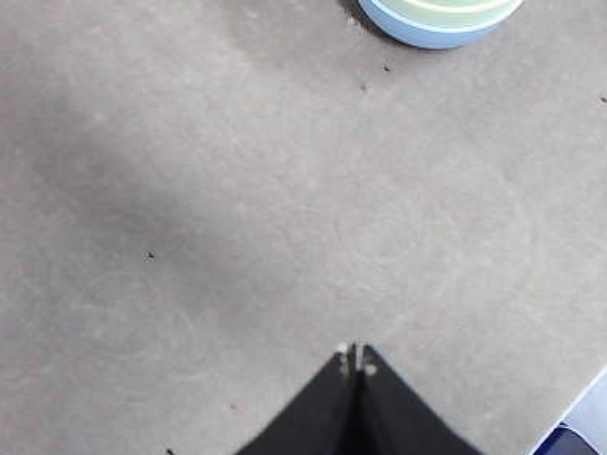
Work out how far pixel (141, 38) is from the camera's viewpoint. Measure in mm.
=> 533 millimeters
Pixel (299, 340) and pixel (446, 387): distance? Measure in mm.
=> 99 millimeters
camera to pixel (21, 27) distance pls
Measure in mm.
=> 531 millimeters
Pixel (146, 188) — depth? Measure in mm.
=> 491 millimeters
